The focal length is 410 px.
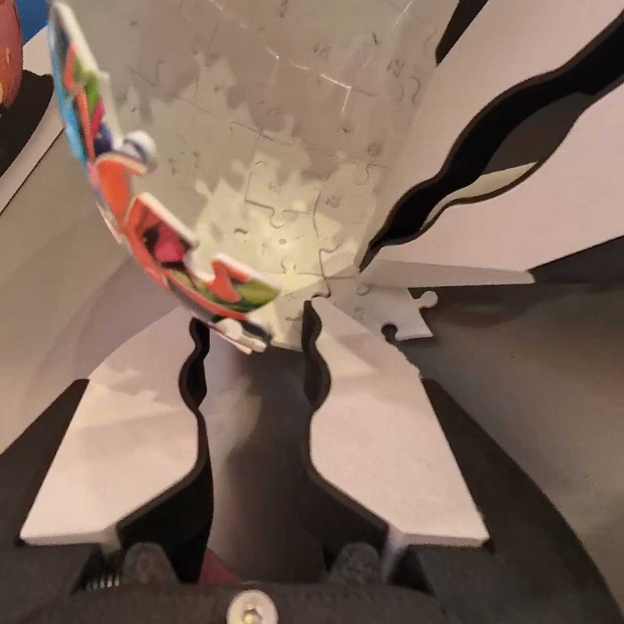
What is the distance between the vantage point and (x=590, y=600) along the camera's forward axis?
58 millimetres

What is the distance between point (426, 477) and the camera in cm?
7.2

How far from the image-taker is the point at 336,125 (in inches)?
5.91

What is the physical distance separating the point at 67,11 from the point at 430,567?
0.311 ft

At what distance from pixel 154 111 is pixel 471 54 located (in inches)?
3.12

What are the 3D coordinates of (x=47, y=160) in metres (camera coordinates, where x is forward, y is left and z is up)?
(0.191, 0.134, 0.076)

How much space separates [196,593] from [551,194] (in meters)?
0.094

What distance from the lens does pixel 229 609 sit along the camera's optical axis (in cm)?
4.7

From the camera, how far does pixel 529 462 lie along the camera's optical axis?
13.1 centimetres

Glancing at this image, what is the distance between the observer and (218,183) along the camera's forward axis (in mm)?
136

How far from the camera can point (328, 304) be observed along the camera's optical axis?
12.2 centimetres

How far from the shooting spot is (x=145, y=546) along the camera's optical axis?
0.054 metres

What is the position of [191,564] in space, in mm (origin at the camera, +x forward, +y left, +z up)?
(128, 41, -86)

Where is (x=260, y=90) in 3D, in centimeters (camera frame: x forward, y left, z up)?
(13.4, 1.8, 7.1)

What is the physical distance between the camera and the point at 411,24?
134mm

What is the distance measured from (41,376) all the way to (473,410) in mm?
167
